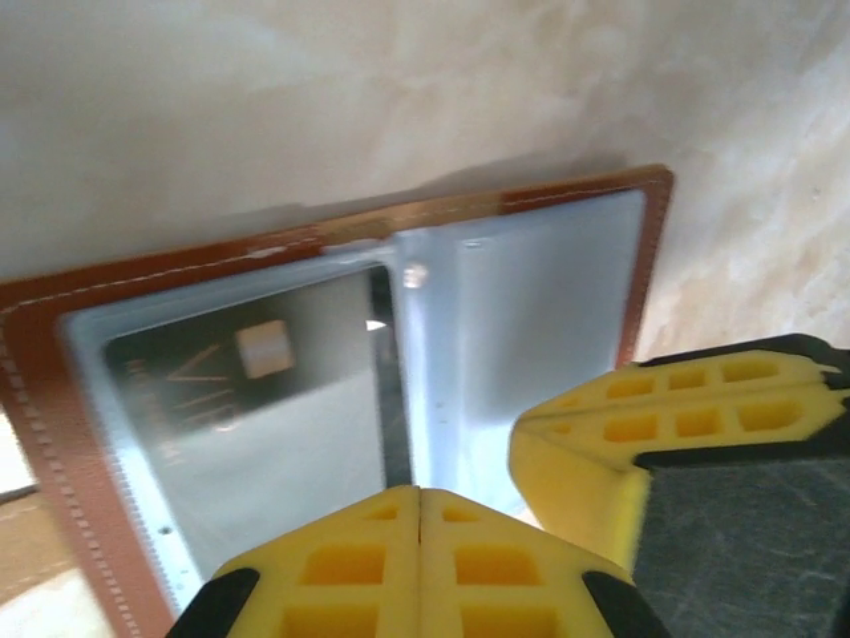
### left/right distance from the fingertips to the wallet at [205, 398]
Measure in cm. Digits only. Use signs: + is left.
4

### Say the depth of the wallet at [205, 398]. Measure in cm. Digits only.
10

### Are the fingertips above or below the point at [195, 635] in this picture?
above

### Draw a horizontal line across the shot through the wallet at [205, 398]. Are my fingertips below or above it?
below

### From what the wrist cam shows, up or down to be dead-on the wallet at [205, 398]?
up

